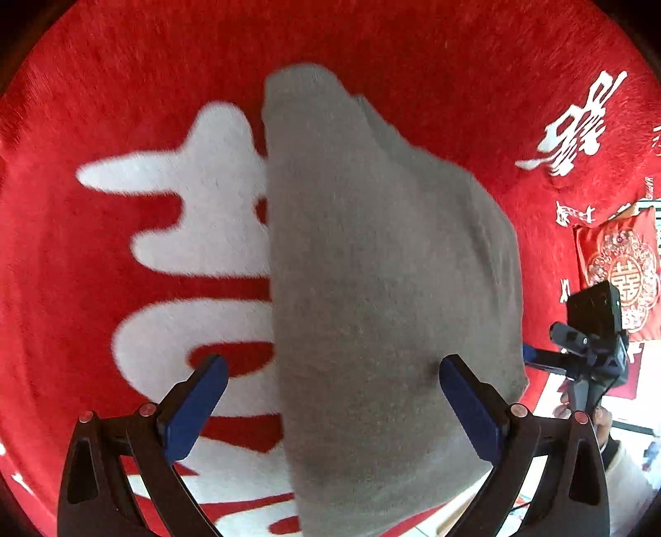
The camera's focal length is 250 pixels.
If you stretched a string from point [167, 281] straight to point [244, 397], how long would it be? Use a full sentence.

The Euclidean distance from point [167, 281] to point [244, 397] measures 7.0 cm.

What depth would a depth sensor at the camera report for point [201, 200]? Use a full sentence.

In this image, the depth of point [201, 200] is roughly 11.2 cm.

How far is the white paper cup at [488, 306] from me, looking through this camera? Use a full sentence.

This photo doesn't show any white paper cup.

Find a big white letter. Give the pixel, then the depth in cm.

[198, 231], 11.2 cm

